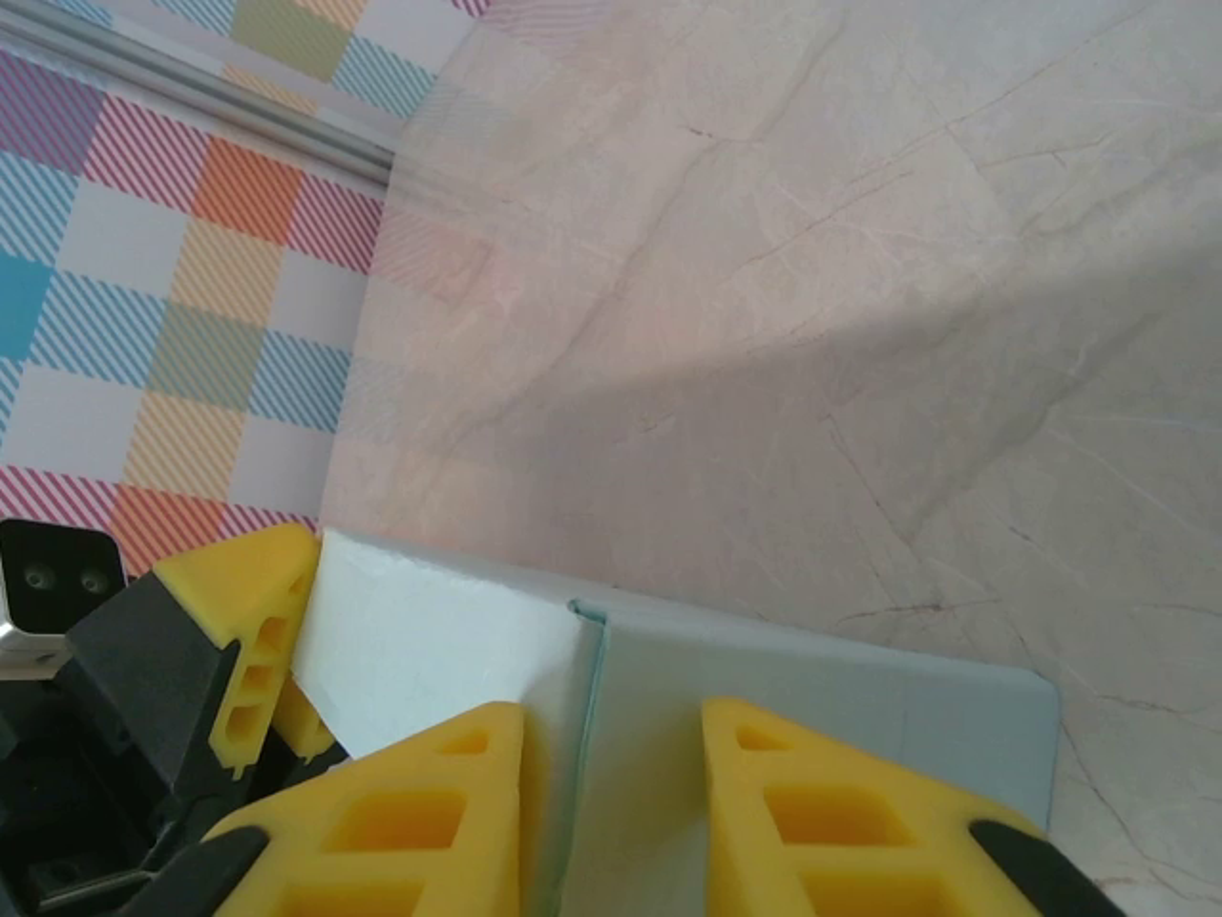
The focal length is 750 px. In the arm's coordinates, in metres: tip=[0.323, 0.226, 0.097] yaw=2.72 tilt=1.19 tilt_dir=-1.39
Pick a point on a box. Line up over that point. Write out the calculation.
Box: at (821, 688)
Where the gripper would land: (614, 744)
Offset right in the picture ~ 0.010 m
Offset up in the picture ~ 0.008 m
Picture right, in the arm's axes = (cos(yaw), sin(yaw)) = (cos(2.72), sin(2.72)) = (-0.912, 0.409)
Picture up, in the arm's axes = (-sin(yaw), cos(yaw)) = (-0.409, -0.912)
Move = offset right * picture right + offset up * picture up = 0.010 * (-0.912, 0.409) + 0.008 * (-0.409, -0.912) = (-0.012, -0.003) m
Goal = tip + move = (0.323, 0.226) + (-0.012, -0.003) = (0.311, 0.223) m
Distance to move = sqrt((-0.012)**2 + (-0.003)**2) = 0.012 m
Lined up already (within 0.02 m)? 0.012 < 0.02, so yes
